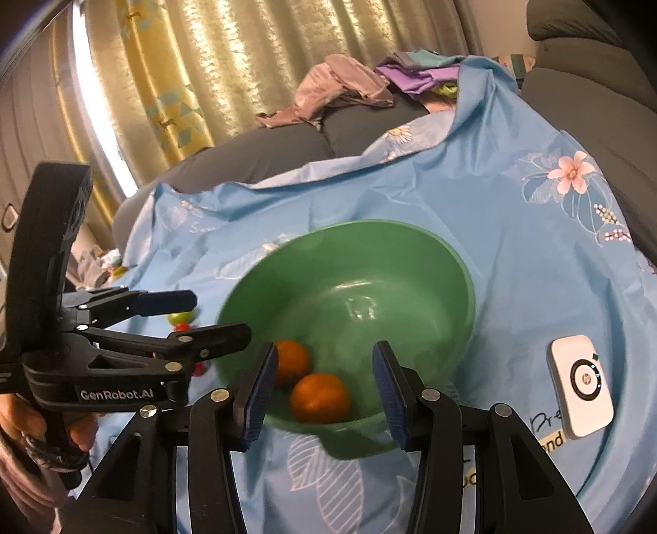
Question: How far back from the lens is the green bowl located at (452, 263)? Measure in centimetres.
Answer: 17.4 centimetres

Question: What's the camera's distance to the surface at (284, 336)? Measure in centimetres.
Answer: 25.4 centimetres

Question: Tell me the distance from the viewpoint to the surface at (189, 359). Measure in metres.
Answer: 0.102 metres

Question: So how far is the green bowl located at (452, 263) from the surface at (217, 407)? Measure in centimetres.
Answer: 17.5 centimetres

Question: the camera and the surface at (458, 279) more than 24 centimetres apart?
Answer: No

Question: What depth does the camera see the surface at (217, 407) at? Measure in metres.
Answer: 0.068 metres

